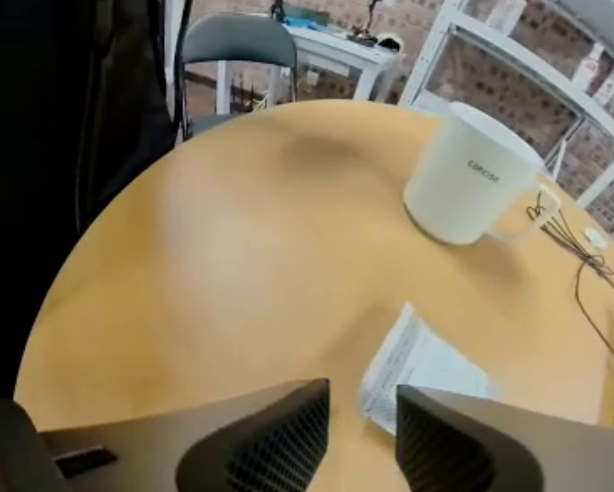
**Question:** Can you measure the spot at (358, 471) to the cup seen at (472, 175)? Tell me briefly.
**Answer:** Looks like 0.177 m.

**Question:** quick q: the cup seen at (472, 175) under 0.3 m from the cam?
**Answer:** yep

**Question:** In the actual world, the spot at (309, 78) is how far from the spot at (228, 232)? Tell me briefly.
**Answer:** That's roughly 1.881 m.

